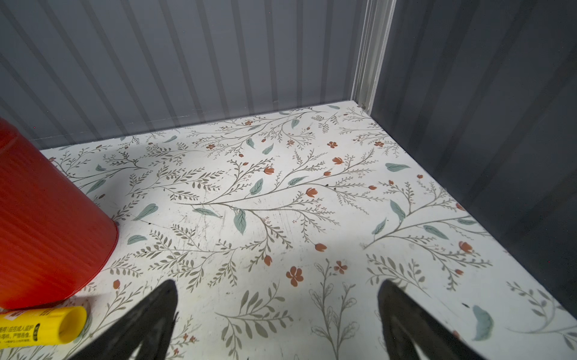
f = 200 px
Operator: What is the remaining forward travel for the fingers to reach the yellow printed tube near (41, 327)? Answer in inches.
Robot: Roughly 1.3 in ahead of the tips.
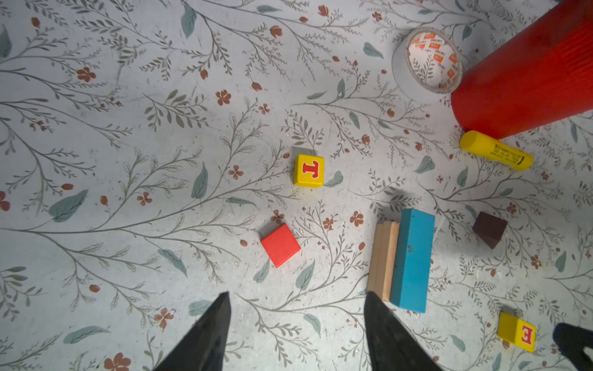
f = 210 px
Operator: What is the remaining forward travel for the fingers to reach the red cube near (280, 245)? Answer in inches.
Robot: Roughly 3.9 in ahead of the tips.
